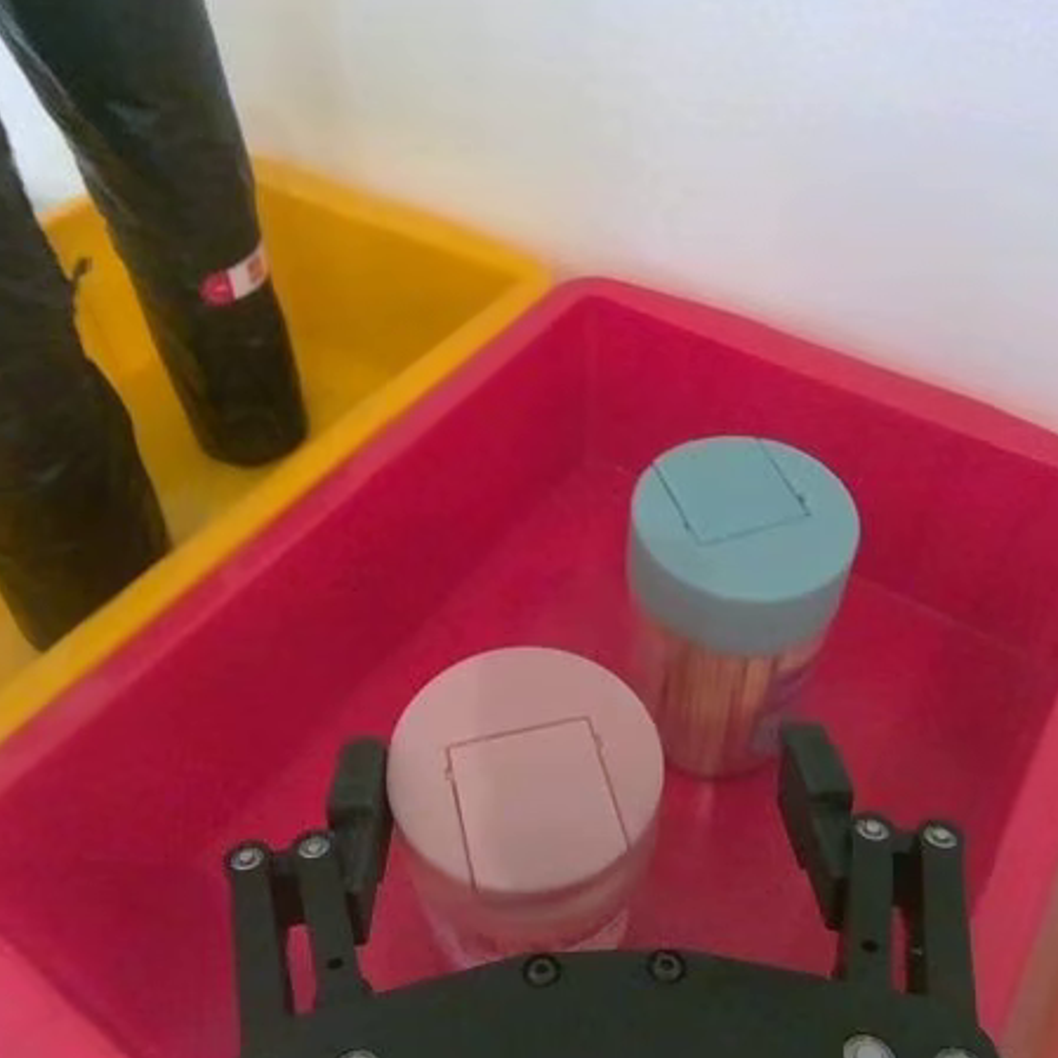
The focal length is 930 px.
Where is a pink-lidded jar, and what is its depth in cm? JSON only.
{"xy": [521, 818], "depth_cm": 15.6}
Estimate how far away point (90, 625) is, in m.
0.201
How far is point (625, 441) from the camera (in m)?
0.307
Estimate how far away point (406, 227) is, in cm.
31.3
